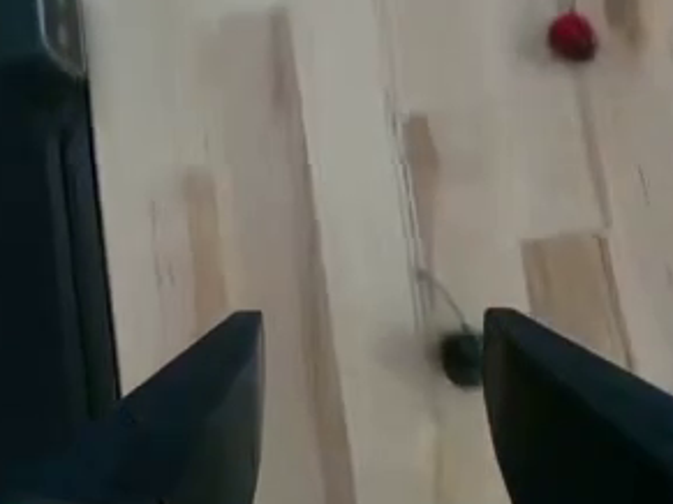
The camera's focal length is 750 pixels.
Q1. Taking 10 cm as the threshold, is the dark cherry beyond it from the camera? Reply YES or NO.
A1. YES

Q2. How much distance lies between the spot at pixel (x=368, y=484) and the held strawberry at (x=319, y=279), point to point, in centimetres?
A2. I don't see the held strawberry anywhere in the frame.

